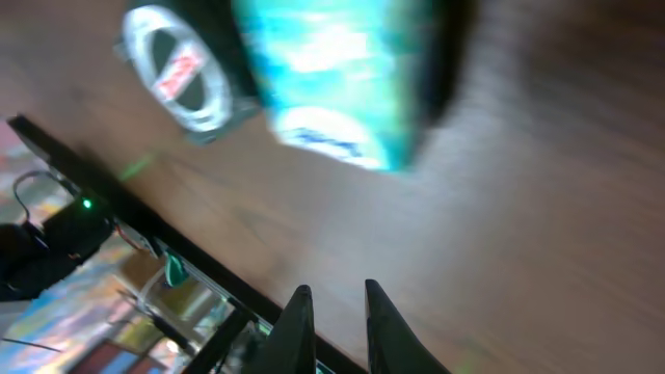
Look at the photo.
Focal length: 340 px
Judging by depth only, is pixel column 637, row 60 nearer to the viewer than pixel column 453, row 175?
Yes

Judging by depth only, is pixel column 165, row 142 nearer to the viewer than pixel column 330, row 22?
No

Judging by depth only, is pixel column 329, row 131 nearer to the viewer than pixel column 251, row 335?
Yes

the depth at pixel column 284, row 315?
Roughly 2.9 inches.

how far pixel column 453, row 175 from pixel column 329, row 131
Somewhere around 2.1 inches.

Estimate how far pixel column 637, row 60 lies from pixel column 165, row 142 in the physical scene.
About 10.6 inches apart.

